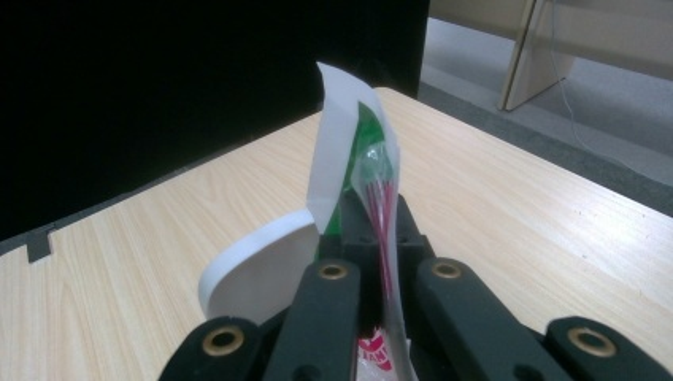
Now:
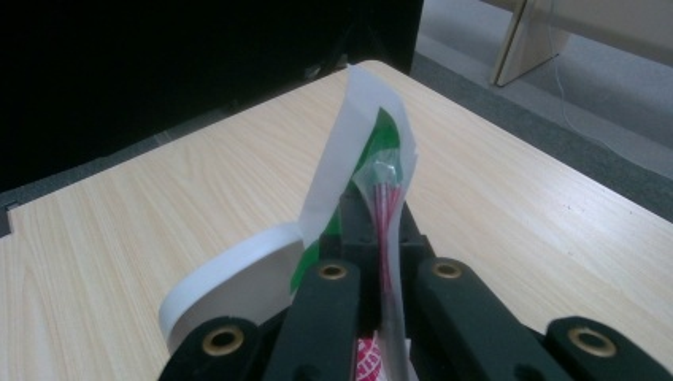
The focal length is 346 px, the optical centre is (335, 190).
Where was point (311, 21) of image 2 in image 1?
[322, 57]
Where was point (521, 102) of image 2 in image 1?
[531, 125]
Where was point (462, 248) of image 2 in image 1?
[476, 254]
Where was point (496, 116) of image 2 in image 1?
[506, 140]
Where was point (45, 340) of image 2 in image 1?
[81, 350]
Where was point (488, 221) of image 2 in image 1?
[500, 228]
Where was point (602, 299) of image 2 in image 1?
[620, 299]
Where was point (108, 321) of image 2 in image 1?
[139, 331]
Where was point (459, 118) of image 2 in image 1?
[466, 135]
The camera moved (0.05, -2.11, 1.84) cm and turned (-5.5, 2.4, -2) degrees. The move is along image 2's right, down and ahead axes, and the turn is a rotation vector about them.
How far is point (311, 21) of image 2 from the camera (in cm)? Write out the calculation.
In image 1: (322, 57)
Lens distortion: small
With the camera's turn undone = (322, 57) rotated by (5.5, -2.4, 2) degrees = (312, 16)
Shift in y = 16 - 21 = -5 px, too small to triangulate
Depth by eye ≈ 100.3 cm
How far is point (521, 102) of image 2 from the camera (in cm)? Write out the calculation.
In image 1: (531, 125)
Lens distortion: small
With the camera's turn undone = (531, 125) rotated by (5.5, -2.4, 2) degrees = (519, 98)
Shift in y = 98 - 102 = -4 px, too small to triangulate
Depth by eye ≈ 154.6 cm
